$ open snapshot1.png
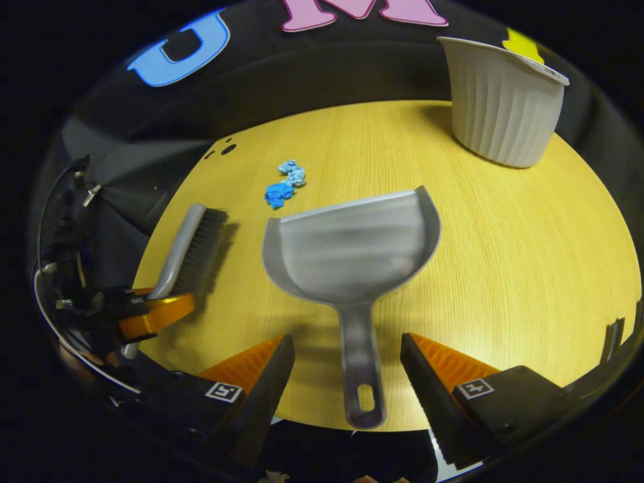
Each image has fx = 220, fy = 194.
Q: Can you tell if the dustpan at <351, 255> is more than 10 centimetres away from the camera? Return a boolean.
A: True
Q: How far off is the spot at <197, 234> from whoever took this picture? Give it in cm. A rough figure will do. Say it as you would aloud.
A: Twenty-five centimetres
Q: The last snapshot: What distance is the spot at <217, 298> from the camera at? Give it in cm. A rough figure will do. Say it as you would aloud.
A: Twenty-seven centimetres
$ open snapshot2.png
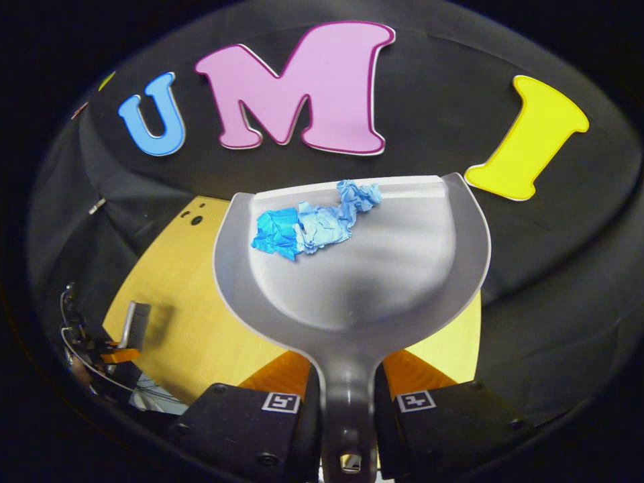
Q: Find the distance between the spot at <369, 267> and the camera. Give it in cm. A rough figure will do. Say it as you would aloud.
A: Seventeen centimetres
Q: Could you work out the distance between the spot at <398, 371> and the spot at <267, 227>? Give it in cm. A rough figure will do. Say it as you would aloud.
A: Seventeen centimetres
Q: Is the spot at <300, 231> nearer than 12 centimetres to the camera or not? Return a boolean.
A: False
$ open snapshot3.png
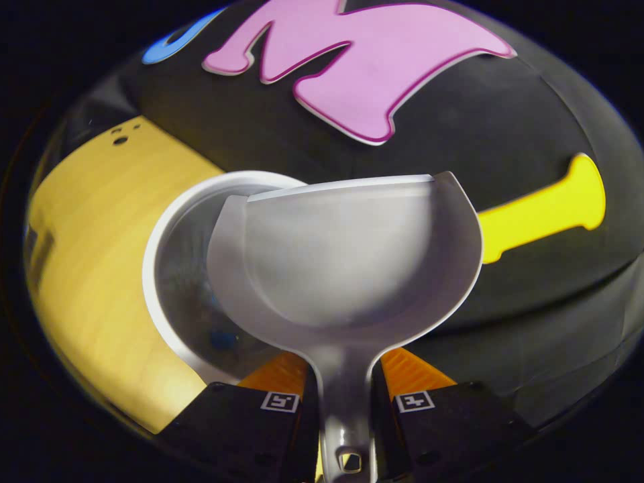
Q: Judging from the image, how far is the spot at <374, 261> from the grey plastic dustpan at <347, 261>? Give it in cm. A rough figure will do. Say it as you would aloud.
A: Two centimetres
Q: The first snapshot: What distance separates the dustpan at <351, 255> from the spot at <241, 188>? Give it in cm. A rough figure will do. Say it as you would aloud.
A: Twenty-seven centimetres
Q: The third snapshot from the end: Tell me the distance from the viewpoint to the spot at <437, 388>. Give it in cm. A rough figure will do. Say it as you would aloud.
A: Six centimetres
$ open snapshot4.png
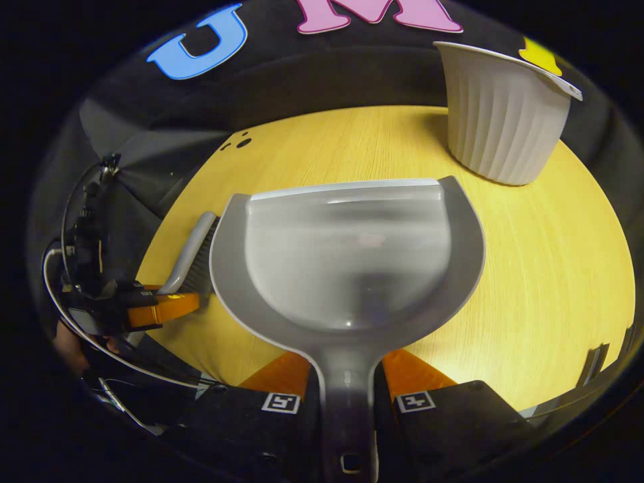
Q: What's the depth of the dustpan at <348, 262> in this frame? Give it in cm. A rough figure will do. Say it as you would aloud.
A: Eighteen centimetres
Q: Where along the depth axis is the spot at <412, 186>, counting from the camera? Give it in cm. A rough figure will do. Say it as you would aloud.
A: Seventeen centimetres
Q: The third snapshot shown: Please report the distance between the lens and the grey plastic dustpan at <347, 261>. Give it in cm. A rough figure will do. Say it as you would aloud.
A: Seventeen centimetres
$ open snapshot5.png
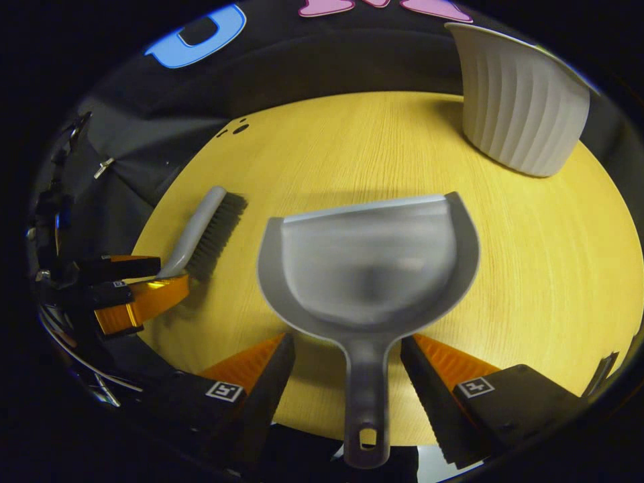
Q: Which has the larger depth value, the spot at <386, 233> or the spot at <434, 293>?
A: The spot at <386, 233>
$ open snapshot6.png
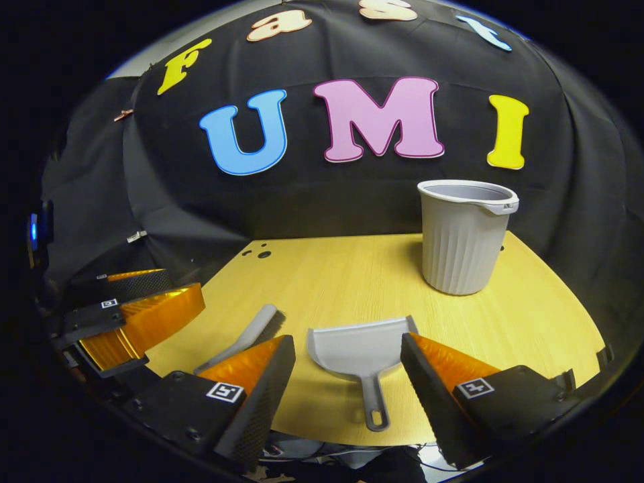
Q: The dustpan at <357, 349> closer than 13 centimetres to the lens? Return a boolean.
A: False
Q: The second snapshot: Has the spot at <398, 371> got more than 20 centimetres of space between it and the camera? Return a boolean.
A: False
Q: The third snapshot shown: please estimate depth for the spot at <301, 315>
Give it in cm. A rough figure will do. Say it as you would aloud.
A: Sixteen centimetres
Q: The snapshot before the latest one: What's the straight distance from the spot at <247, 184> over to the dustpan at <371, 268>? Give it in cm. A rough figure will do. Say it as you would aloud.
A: Twenty-three centimetres
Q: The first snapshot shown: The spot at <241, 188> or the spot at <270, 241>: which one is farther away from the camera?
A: The spot at <241, 188>
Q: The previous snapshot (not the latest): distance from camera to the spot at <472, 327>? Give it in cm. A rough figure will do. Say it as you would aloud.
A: Thirteen centimetres
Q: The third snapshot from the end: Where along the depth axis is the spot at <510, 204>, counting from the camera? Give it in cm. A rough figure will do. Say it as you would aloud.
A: Nineteen centimetres
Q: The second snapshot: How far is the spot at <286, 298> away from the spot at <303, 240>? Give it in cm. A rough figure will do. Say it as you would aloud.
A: Six centimetres
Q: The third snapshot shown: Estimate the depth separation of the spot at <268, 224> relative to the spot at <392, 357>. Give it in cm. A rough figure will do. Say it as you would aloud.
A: Eight centimetres
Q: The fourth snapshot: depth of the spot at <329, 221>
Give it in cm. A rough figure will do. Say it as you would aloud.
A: Twenty centimetres
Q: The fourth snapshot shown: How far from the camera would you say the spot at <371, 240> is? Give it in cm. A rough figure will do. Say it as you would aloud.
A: Nineteen centimetres
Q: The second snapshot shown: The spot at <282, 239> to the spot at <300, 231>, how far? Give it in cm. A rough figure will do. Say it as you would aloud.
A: Two centimetres
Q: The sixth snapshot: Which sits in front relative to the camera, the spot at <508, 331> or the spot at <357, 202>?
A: The spot at <508, 331>
